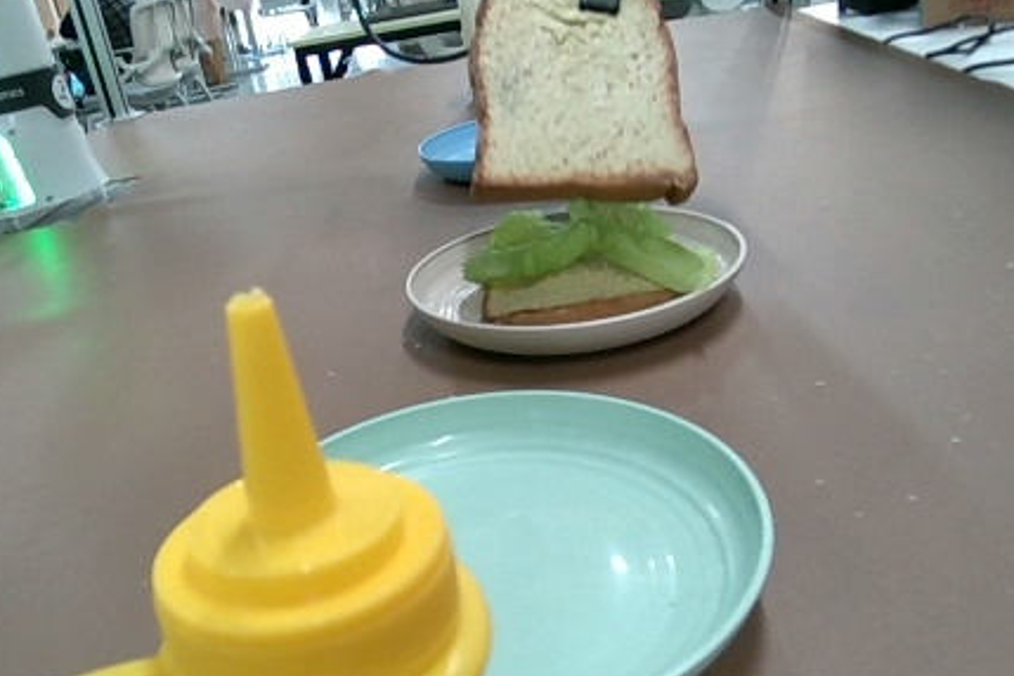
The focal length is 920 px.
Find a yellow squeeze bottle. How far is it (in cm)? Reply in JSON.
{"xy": [327, 629], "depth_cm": 9.3}
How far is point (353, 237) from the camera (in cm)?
75.2
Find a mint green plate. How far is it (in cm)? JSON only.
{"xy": [615, 530], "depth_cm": 33.7}
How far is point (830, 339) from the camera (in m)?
0.457
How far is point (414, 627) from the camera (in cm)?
9.8
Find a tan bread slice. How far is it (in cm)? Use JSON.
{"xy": [577, 91], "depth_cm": 49.4}
